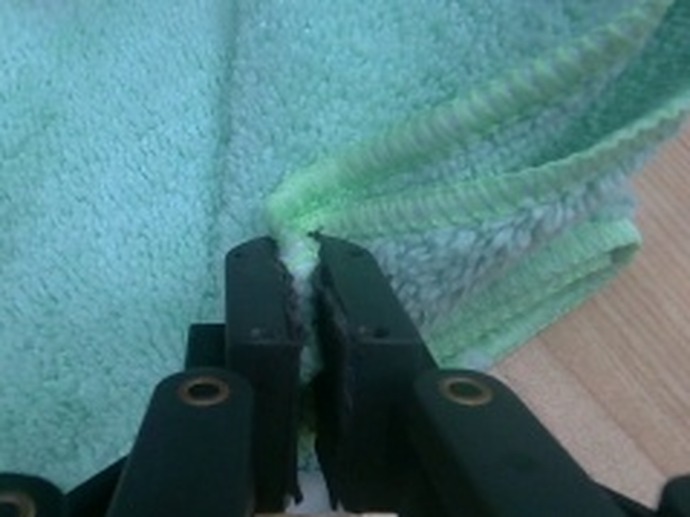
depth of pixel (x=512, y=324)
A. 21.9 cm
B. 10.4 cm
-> B
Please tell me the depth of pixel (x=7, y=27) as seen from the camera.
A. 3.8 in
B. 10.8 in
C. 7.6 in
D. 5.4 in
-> D
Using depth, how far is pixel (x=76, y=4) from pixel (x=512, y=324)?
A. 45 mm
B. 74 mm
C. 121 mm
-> C
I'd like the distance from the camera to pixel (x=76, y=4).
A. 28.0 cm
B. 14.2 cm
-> B
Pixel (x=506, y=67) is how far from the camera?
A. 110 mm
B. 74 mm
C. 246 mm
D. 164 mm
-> A
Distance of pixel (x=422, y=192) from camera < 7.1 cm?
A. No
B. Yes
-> A
